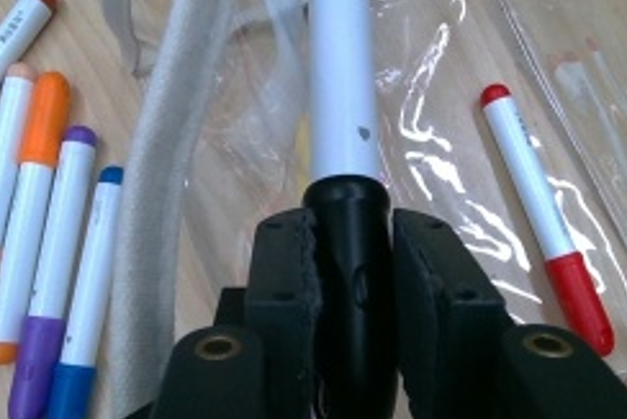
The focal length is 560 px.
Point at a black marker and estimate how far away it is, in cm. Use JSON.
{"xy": [340, 73], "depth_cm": 14.0}
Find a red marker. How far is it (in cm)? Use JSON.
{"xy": [535, 206], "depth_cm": 26.2}
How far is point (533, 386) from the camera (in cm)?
6.4
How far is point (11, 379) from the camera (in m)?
0.246
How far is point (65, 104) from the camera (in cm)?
26.3
